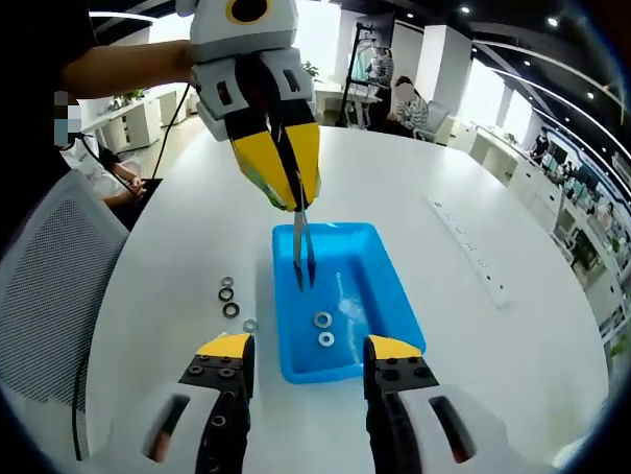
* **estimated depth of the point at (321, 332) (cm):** 21.1
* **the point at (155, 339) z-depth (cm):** 17.3
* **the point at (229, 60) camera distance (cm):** 11.1
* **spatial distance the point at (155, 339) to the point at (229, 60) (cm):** 27.0
